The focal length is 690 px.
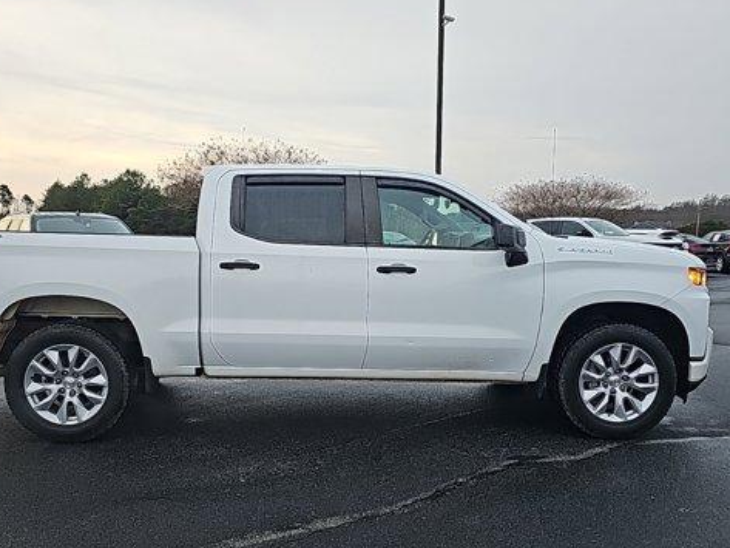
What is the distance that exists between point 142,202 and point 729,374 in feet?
73.7

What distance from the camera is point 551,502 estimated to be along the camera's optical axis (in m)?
4.05

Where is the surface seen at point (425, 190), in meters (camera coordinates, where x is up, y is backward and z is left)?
(0.63, -5.25, -0.45)

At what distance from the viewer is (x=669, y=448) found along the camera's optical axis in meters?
5.07

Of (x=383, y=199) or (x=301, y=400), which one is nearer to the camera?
(x=383, y=199)

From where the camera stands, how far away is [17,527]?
3.52 meters

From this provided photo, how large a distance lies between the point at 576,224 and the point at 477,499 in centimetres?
1706

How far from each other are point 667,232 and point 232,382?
2058cm

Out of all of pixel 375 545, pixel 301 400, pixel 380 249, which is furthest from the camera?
pixel 301 400

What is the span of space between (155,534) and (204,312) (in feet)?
5.92

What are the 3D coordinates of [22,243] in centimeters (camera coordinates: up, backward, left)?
(22, -480, 246)

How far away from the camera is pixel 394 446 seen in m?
4.97

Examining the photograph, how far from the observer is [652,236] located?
22932mm

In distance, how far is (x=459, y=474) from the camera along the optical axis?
4.45 metres

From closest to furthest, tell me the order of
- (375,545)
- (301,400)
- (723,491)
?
(375,545) → (723,491) → (301,400)

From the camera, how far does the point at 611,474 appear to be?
177 inches

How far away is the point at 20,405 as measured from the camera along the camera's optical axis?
4.82 m

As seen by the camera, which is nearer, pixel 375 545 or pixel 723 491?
pixel 375 545

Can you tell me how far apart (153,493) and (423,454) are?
6.13 feet

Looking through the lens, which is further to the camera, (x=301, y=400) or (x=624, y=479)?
(x=301, y=400)

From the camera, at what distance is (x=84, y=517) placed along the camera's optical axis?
12.0 feet

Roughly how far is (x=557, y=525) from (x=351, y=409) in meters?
2.53

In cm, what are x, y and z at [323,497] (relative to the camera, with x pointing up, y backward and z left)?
(-133, -401, 25)
